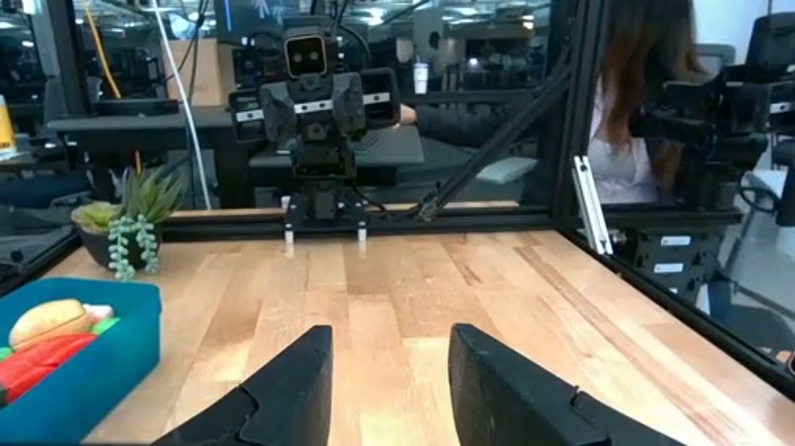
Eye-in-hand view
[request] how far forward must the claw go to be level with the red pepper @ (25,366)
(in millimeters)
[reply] Around 187 millimeters to go.
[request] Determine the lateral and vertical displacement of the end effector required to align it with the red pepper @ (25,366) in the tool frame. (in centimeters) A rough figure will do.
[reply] The sideways and vertical offset from the gripper's axis to the red pepper @ (25,366) is 22 centimeters to the left and 12 centimeters down.
